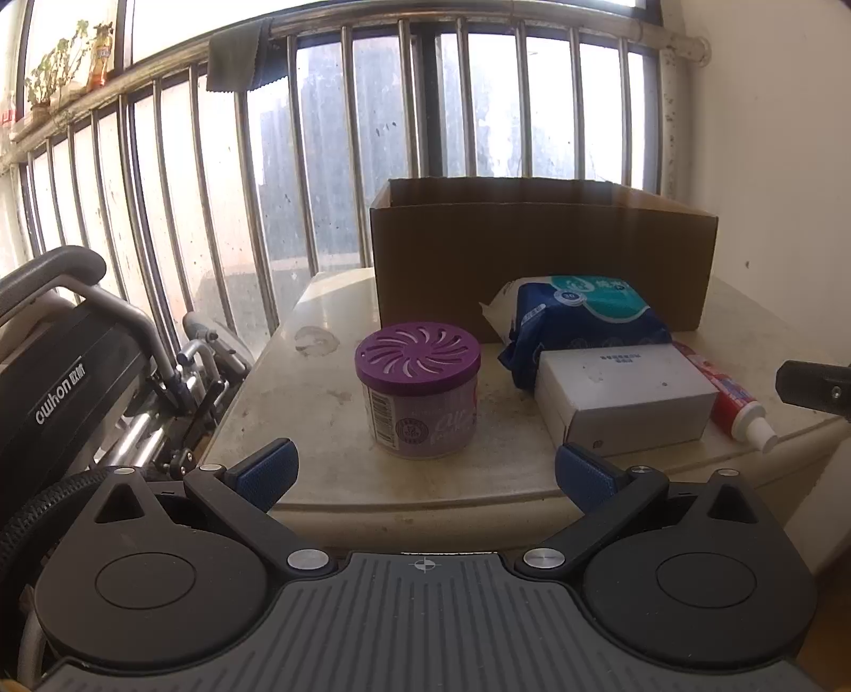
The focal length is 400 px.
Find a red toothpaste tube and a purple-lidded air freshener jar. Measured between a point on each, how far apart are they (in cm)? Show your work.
Red toothpaste tube: pixel (737, 412), depth: about 20.5 cm
Purple-lidded air freshener jar: pixel (418, 371), depth: about 21.1 cm
Offset in the image plane: about 21.7 cm
Depth offset = 21.1 - 20.5 = 0.6 cm
Total distance = sqrt(offset in the image plane^2 + depth offset^2) = sqrt(21.7^2 + 0.6^2) = 21.7 cm
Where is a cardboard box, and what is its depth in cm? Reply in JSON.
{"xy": [447, 239], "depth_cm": 29.4}
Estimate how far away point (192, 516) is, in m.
0.08
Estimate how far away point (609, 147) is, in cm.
81.7
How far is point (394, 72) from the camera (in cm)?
73.1
